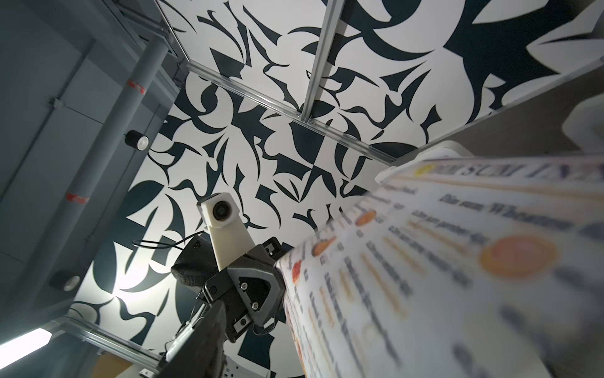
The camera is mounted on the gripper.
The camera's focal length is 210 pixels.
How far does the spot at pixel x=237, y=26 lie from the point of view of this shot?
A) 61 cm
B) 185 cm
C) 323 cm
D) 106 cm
A)
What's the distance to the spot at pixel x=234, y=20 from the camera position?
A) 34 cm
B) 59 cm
B)
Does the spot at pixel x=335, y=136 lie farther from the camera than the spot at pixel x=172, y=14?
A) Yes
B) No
A)
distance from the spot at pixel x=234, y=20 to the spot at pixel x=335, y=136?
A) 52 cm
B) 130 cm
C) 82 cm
A)
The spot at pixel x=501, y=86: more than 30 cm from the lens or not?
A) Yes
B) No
A)
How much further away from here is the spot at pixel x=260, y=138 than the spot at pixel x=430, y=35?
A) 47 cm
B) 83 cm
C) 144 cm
A)
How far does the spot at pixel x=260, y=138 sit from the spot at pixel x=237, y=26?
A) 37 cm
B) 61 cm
A)
